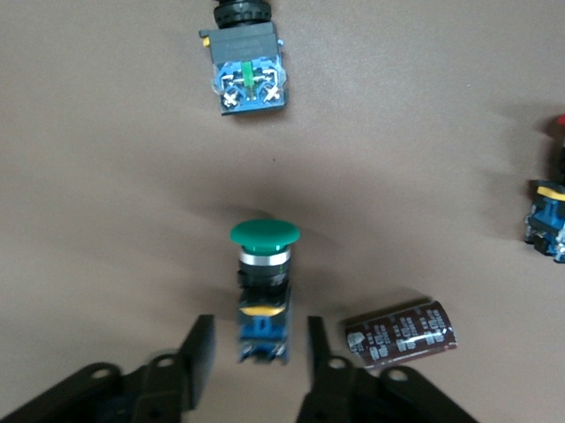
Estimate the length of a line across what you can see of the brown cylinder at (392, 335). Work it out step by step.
Actual span ~ 6.1 cm
Endpoints: (349, 348), (448, 320)
Apparent span = sqrt((448 - 349)**2 + (348 - 320)**2) = 103 px
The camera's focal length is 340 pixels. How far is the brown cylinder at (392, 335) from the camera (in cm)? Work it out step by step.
Depth = focal length * actual span / apparent span = 340 * 6.1 / 103 = 20.1 cm
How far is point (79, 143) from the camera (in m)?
0.205
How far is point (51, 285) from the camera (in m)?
0.231
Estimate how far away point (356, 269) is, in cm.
21.8
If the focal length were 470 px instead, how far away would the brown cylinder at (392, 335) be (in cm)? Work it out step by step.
Depth = focal length * actual span / apparent span = 470 * 6.1 / 103 = 27.8 cm
